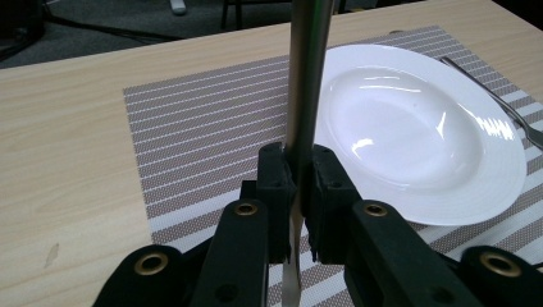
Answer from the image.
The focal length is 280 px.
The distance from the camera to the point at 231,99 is 29 cm.
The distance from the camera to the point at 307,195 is 9 cm.
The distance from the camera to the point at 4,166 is 22 cm.
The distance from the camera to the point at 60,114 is 26 cm.
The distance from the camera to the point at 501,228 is 23 cm.
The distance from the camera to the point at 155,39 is 134 cm.
